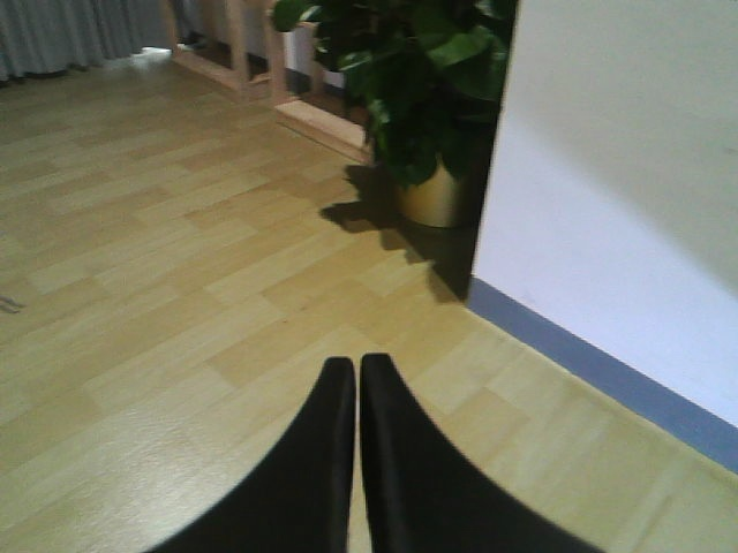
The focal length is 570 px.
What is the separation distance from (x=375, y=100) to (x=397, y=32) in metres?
0.18

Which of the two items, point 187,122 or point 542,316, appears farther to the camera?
point 187,122

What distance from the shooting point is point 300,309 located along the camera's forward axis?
153.3cm

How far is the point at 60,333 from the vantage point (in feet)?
4.68

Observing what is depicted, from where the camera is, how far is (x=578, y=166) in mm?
1136

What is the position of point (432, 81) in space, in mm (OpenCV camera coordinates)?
(193, -434, 1452)

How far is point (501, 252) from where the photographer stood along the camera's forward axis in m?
1.39

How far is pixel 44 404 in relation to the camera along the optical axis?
4.076 feet

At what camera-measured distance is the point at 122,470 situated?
3.664 feet

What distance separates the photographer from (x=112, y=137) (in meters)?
2.38

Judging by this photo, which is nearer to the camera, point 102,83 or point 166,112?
point 166,112

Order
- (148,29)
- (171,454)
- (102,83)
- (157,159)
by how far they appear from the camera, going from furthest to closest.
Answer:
(148,29)
(102,83)
(157,159)
(171,454)

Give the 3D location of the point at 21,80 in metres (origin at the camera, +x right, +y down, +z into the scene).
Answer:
(-1.712, -0.880, 2.937)

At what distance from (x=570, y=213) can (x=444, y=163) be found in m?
0.49

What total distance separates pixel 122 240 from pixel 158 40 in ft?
6.41

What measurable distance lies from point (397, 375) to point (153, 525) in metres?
1.10

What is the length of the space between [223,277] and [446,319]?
25.28 inches

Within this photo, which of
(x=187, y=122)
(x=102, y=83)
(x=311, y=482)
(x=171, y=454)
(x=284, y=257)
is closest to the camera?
(x=311, y=482)

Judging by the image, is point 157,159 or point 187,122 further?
point 187,122

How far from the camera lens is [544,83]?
111.9cm

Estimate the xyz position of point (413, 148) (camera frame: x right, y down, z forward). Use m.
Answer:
(0.158, -0.291, 1.598)

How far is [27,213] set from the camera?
187.9 cm

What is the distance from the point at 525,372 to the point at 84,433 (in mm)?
975
